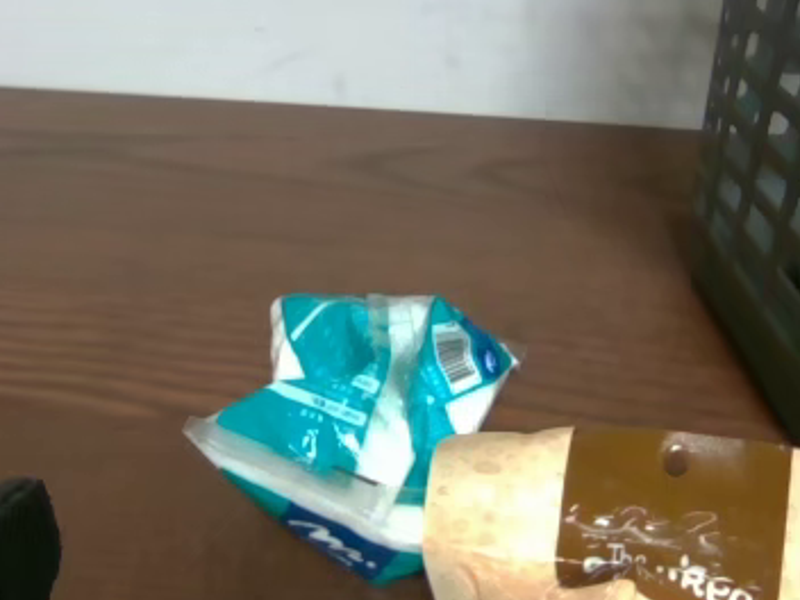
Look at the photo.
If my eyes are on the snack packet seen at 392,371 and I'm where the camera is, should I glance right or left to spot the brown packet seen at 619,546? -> Right
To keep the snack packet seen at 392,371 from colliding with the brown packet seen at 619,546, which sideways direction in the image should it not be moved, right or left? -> Right
